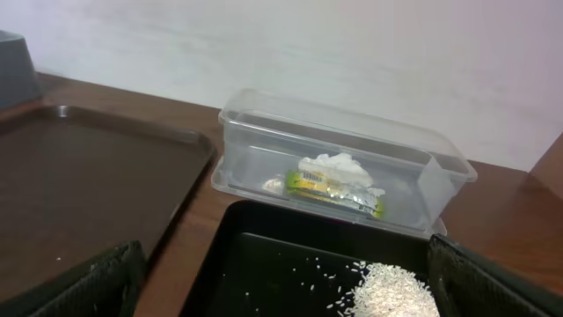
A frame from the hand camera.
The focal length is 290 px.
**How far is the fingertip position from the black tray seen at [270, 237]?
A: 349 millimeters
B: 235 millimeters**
B: 235 millimeters

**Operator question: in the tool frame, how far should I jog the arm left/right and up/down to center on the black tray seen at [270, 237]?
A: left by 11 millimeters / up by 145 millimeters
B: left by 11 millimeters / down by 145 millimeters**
B: left by 11 millimeters / down by 145 millimeters

